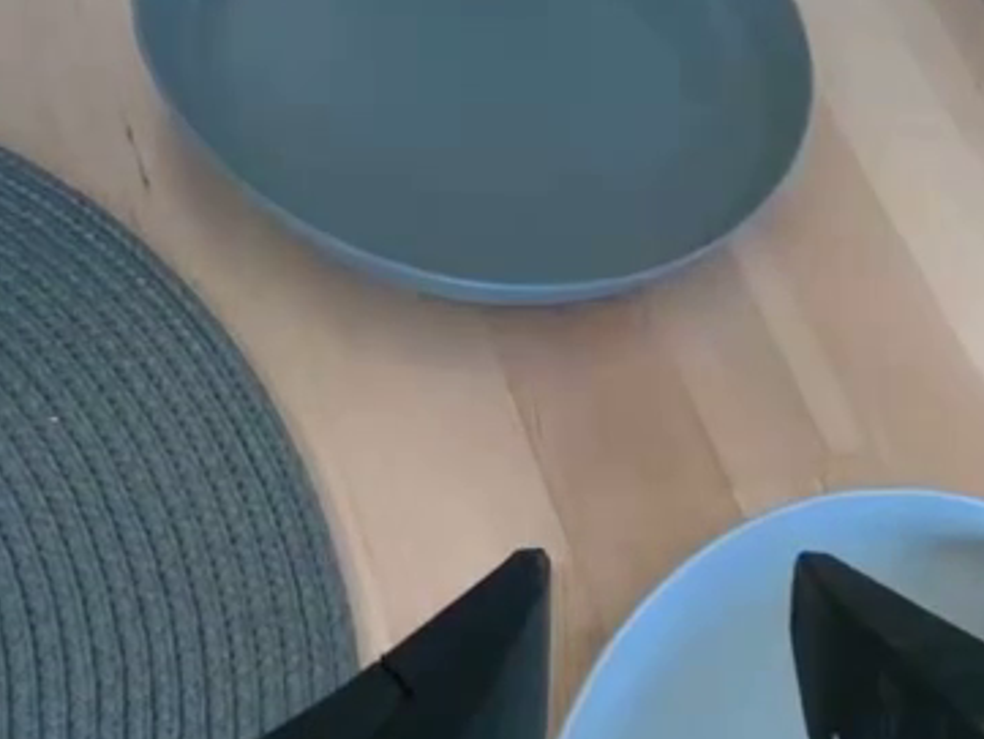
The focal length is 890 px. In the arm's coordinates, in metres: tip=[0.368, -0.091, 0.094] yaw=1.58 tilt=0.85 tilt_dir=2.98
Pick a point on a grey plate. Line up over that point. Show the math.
Grey plate: pixel (516, 132)
Where the gripper would land: (568, 730)
Error right in the picture ≈ -0.018 m
Error up in the picture ≈ 0.169 m
Picture right, in the arm's axes = (cos(yaw), sin(yaw)) = (cos(1.58), sin(1.58)) = (-0.009, 1.000)
Picture up, in the arm's axes = (-sin(yaw), cos(yaw)) = (-1.000, -0.009)
Move = error right · picture right + error up · picture up = -0.018 · (-0.009, 1.000) + 0.169 · (-1.000, -0.009) = (-0.169, -0.020) m
Target = tip + move = (0.368, -0.091) + (-0.169, -0.020) = (0.199, -0.111) m
Distance to move = √((-0.169)² + (-0.020)²) = 0.170 m
Already lined up (within 0.02 m)? 0.170 ≥ 0.02, so no
